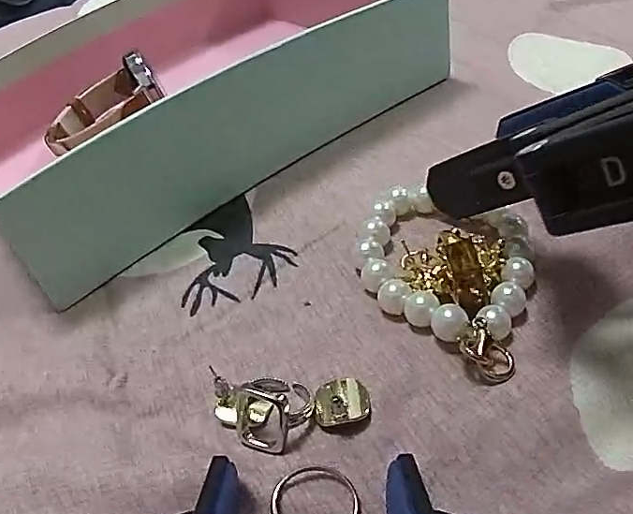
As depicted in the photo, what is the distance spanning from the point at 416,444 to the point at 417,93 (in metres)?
0.170

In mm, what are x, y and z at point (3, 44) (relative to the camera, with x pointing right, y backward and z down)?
(-254, -402, -182)

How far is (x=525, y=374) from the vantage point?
0.432 feet

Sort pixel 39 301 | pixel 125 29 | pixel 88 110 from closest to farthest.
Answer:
pixel 39 301, pixel 88 110, pixel 125 29

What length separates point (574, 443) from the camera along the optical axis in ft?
0.375

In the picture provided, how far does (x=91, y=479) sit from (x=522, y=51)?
26.9 cm

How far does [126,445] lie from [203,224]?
0.091m

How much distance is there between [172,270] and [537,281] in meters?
0.114

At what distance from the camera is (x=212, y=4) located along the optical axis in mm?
314

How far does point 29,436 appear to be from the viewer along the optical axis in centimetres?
13.4

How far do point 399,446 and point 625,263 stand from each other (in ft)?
0.292

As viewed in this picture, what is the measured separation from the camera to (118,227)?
18.0 cm

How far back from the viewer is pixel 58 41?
267mm

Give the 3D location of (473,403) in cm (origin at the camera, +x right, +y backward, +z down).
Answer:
(3.7, -13.0, 3.4)

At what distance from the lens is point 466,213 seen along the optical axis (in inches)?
6.51

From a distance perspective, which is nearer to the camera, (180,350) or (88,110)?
(180,350)

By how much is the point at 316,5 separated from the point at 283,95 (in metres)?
0.131

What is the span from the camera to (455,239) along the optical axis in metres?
0.160

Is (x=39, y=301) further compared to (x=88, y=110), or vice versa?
(x=88, y=110)

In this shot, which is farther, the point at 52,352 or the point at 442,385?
the point at 52,352

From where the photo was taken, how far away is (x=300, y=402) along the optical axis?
0.139 m

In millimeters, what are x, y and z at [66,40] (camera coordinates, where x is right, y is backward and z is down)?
(-130, -269, -118)

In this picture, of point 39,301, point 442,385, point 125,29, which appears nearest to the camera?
point 442,385
